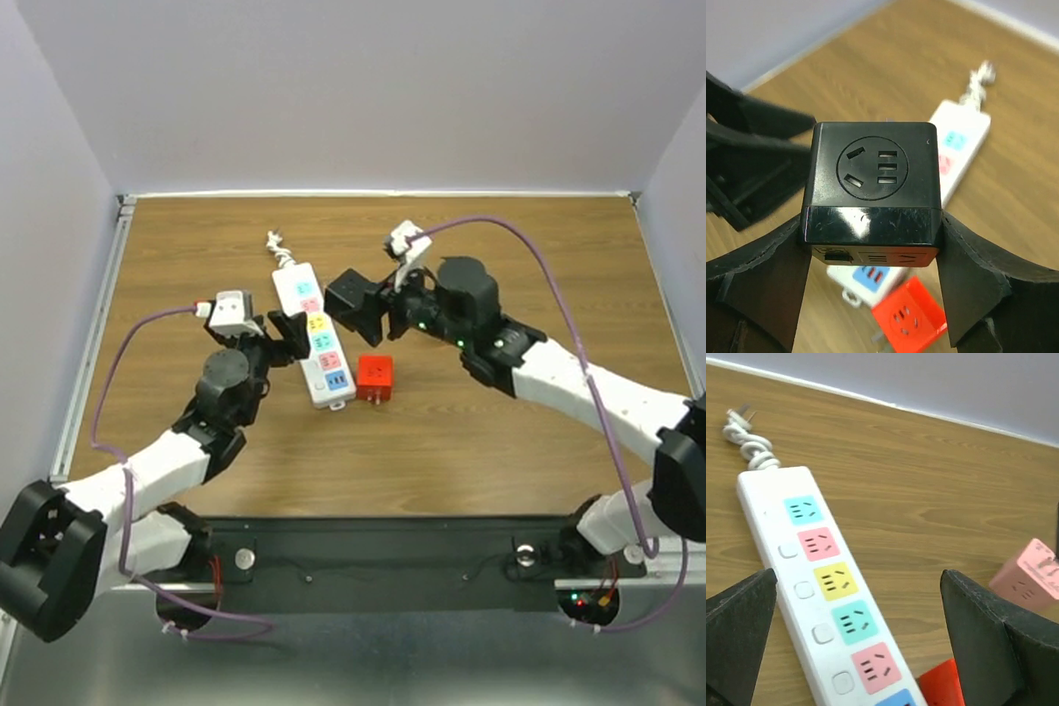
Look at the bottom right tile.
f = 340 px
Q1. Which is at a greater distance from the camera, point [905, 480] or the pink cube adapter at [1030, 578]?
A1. point [905, 480]

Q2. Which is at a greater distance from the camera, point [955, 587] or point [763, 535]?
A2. point [763, 535]

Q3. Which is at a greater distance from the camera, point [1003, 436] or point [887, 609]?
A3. point [1003, 436]

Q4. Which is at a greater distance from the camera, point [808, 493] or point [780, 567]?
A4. point [808, 493]

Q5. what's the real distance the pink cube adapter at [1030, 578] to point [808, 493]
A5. 256 mm

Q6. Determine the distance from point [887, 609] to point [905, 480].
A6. 203 mm

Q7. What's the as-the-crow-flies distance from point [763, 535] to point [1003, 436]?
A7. 536 mm

